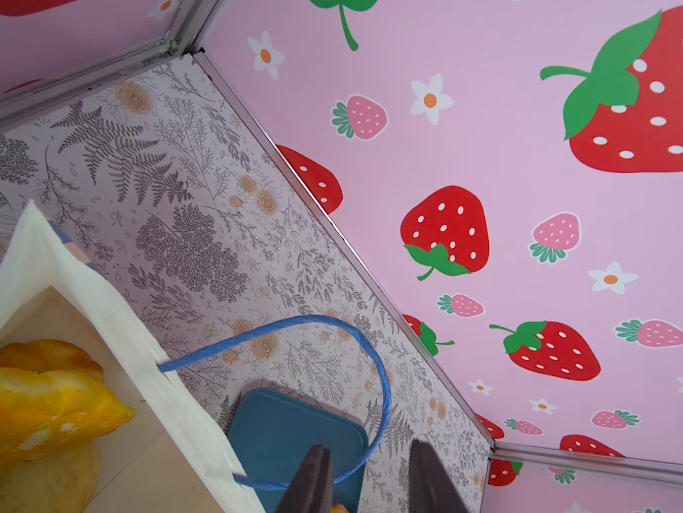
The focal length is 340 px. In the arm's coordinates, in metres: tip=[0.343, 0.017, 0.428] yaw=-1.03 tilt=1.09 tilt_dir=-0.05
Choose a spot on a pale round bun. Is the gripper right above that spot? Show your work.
Pale round bun: at (22, 501)
Spot straight below the gripper: (174, 426)
Error right in the picture ≈ -0.043 m
Error up in the picture ≈ -0.057 m
Picture right, in the arm's axes = (cos(yaw), sin(yaw)) = (cos(-1.03), sin(-1.03)) = (0.515, -0.857)
Picture up, in the arm's axes = (-sin(yaw), cos(yaw)) = (0.857, 0.515)
Move = error right · picture right + error up · picture up = -0.043 · (0.515, -0.857) + (-0.057) · (0.857, 0.515) = (-0.071, 0.007) m
New position = tip + move = (0.343, 0.017) + (-0.071, 0.007) = (0.272, 0.024) m
Length of the move = √((-0.071)² + 0.007²) = 0.071 m
Lined up (within 0.02 m)? 0.071 ≥ 0.02, so no
